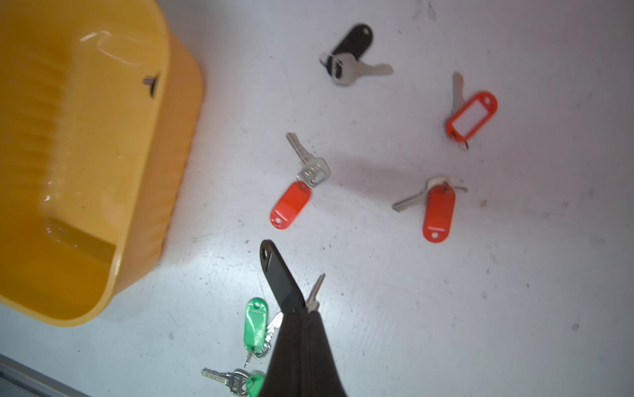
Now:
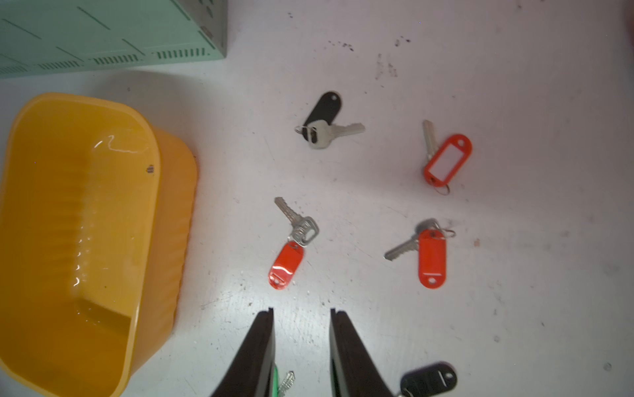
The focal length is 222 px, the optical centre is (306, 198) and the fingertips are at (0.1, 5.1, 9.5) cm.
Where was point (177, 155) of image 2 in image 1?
[185, 69]
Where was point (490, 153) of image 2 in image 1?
[513, 116]
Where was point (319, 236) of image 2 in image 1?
[329, 179]
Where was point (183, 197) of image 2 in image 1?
[186, 115]
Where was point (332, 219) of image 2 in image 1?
[344, 163]
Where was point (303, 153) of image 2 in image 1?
[324, 87]
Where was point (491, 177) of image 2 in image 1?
[509, 140]
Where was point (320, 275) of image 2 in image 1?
[324, 219]
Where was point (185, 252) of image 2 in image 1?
[180, 180]
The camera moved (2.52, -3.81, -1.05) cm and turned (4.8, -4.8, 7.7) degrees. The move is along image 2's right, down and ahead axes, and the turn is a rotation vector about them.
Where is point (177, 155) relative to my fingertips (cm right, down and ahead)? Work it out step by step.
Same point in image 1: (185, 69)
Lens distortion: small, but non-square pixels can throw off triangulation
Depth by eye ≈ 21.4 cm
Right of the camera ≈ -12.3 cm
Down from the camera ≈ -3.8 cm
From the fingertips = (right, down, depth) - fingertips = (-12.3, -3.8, 21.4) - (0.1, 5.1, 9.5) = (-12.4, -8.9, 11.9) cm
Between the fingers? no
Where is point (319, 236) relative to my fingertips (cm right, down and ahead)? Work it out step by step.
Same point in image 1: (329, 179)
Lens distortion: small, but non-square pixels can throw off triangulation
Depth by eye ≈ 21.9 cm
Right of the camera ≈ 1.3 cm
Down from the camera ≈ 3.5 cm
From the fingertips = (right, down, depth) - fingertips = (1.3, 3.5, 21.9) - (0.1, 5.1, 9.5) = (1.2, -1.6, 12.4) cm
Between the fingers? no
